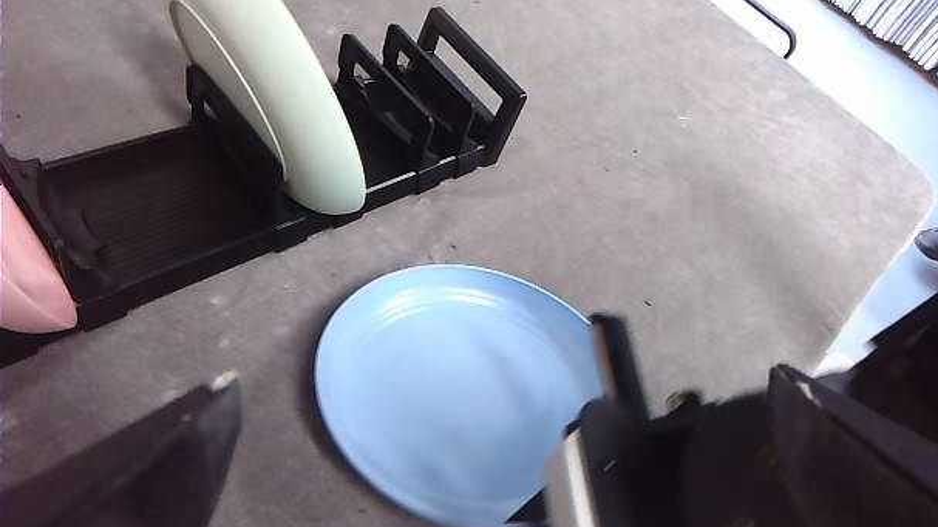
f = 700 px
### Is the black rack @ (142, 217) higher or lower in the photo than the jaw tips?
In the photo, the black rack @ (142, 217) appears higher than the jaw tips.

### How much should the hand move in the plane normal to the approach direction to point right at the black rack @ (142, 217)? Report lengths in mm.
Aligning the claw with the black rack @ (142, 217) in the gripper frame takes 237 mm to the left and 87 mm down.

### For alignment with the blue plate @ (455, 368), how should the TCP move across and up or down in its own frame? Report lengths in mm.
The gripper should go 35 mm to the left and 184 mm down.

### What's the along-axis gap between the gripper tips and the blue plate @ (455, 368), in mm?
Estimated 297 mm.

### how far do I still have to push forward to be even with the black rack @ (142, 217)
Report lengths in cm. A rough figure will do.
That'd be 32 cm.

